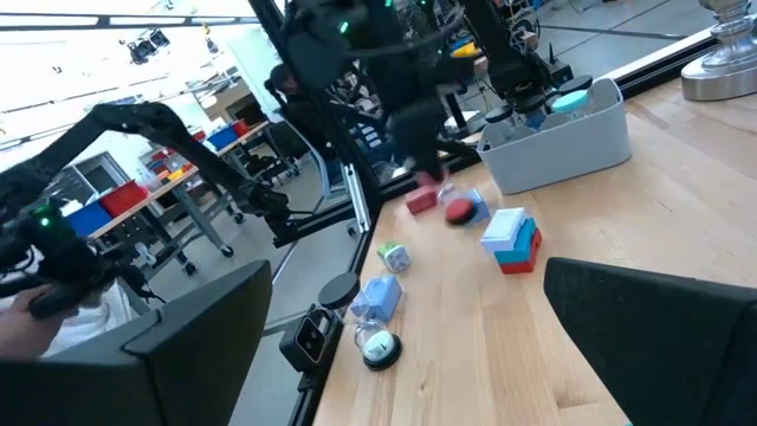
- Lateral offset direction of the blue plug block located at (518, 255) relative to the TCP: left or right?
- Right
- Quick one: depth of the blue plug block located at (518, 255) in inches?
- 16.2 in
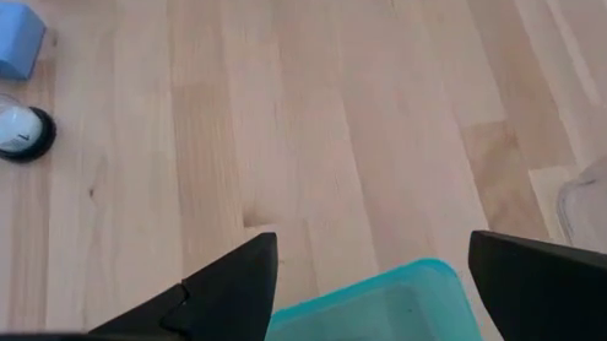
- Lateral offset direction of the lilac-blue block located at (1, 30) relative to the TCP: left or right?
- Left
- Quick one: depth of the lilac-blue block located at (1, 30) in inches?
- 12.3 in
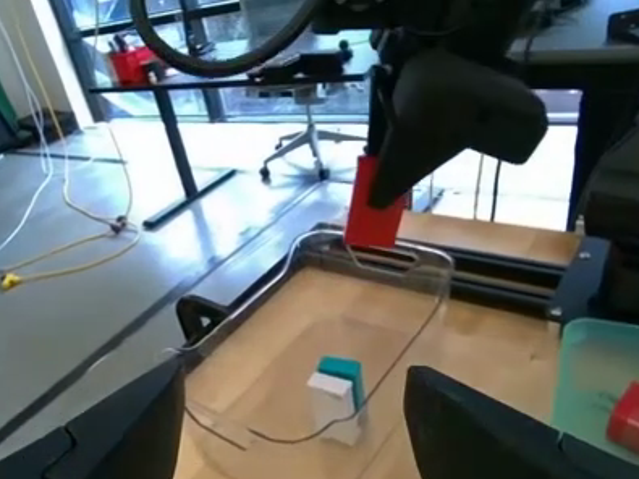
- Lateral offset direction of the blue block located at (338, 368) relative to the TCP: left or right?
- Right
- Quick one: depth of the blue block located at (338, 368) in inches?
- 17.3 in
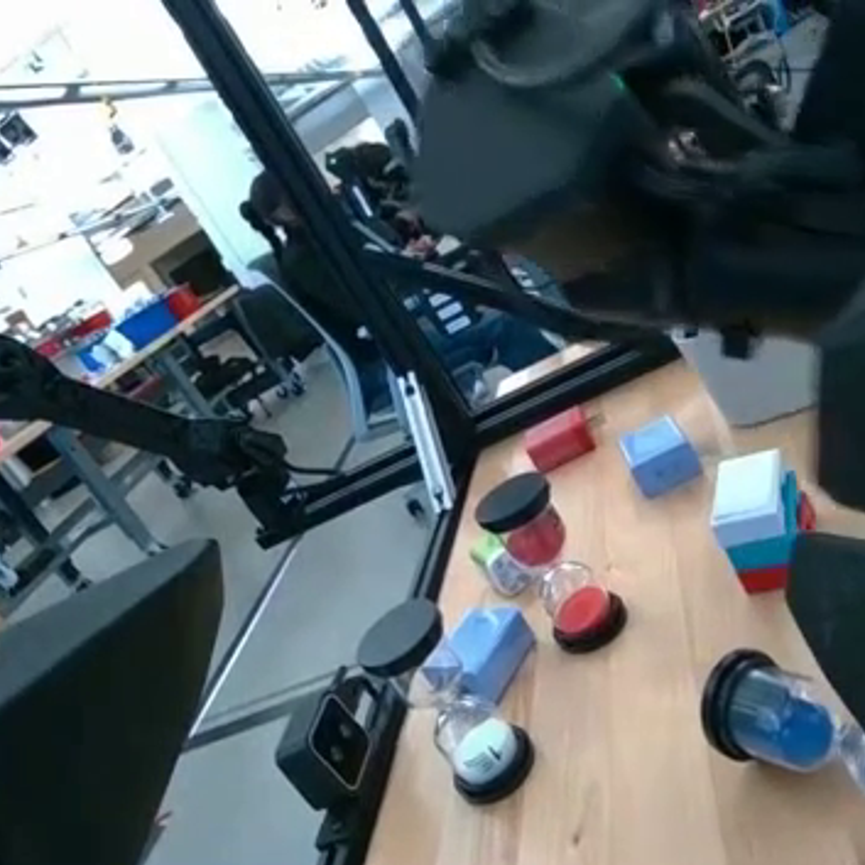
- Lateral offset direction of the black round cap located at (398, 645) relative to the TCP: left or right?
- Left
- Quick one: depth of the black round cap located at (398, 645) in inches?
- 14.9 in
